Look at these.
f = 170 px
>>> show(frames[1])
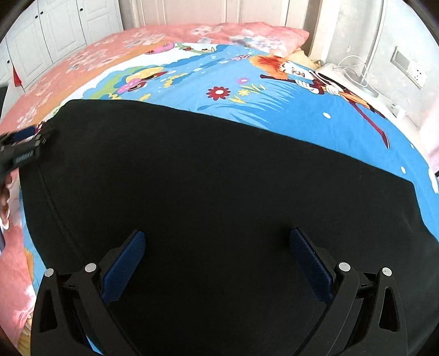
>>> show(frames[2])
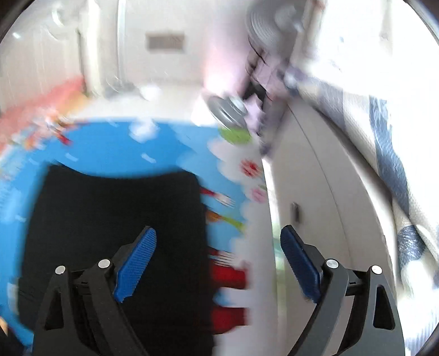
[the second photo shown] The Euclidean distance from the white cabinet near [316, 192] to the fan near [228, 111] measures thirty-eight centimetres.
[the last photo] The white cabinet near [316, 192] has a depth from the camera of seventeen centimetres.
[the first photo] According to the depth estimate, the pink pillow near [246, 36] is thirty-nine centimetres from the camera.
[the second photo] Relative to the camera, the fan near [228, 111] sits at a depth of forty-eight centimetres.
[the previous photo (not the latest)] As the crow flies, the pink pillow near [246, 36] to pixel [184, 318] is sixty-one centimetres.
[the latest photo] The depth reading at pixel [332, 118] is fourteen centimetres.
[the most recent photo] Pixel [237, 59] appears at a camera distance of sixty-one centimetres.
